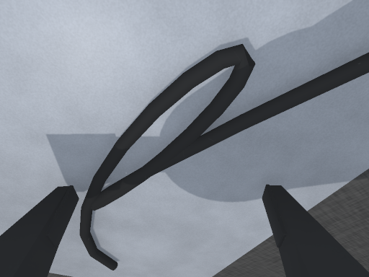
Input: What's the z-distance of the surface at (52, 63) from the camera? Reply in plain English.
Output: Somewhere near 8.6 cm.
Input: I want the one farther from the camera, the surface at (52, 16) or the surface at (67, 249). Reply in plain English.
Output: The surface at (67, 249) is the more distant one.
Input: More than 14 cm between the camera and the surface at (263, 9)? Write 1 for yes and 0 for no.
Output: 0
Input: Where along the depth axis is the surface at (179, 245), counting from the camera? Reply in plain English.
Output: Roughly 17.5 cm.
